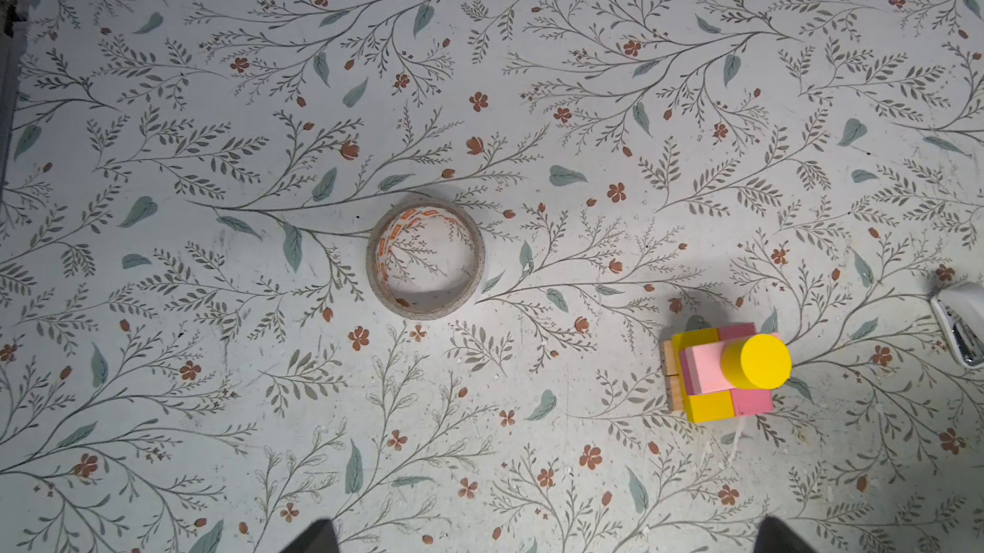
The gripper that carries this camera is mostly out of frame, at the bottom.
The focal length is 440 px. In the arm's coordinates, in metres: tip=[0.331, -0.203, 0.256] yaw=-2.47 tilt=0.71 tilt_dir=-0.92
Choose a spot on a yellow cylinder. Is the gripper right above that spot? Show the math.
Yellow cylinder: at (756, 360)
Going straight down, the gripper lands at: (535, 451)
Error right in the image ≈ 0.128 m
Error up in the image ≈ 0.054 m
Image right, in the arm's axes = (cos(yaw), sin(yaw)) = (cos(-2.47), sin(-2.47)) = (-0.783, -0.622)
Image up, in the arm's axes = (-sin(yaw), cos(yaw)) = (0.622, -0.783)
Move = error right * image right + error up * image up = 0.128 * (-0.783, -0.622) + 0.054 * (0.622, -0.783) = (-0.067, -0.122) m
New position = tip + move = (0.331, -0.203) + (-0.067, -0.122) = (0.264, -0.325) m
Length of the move = sqrt((-0.067)^2 + (-0.122)^2) = 0.139 m
Lined up (within 0.02 m)? 0.139 >= 0.02, so no
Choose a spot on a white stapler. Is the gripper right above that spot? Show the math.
White stapler: at (980, 321)
Going straight down, the gripper lands at: (535, 451)
Error right in the image ≈ 0.326 m
Error up in the image ≈ 0.086 m
Image right, in the arm's axes = (cos(yaw), sin(yaw)) = (cos(-2.47), sin(-2.47)) = (-0.783, -0.622)
Image up, in the arm's axes = (-sin(yaw), cos(yaw)) = (0.622, -0.783)
Move = error right * image right + error up * image up = 0.326 * (-0.783, -0.622) + 0.086 * (0.622, -0.783) = (-0.202, -0.270) m
New position = tip + move = (0.331, -0.203) + (-0.202, -0.270) = (0.129, -0.473) m
Length of the move = sqrt((-0.202)^2 + (-0.270)^2) = 0.337 m
Lined up (within 0.02 m)? 0.337 >= 0.02, so no
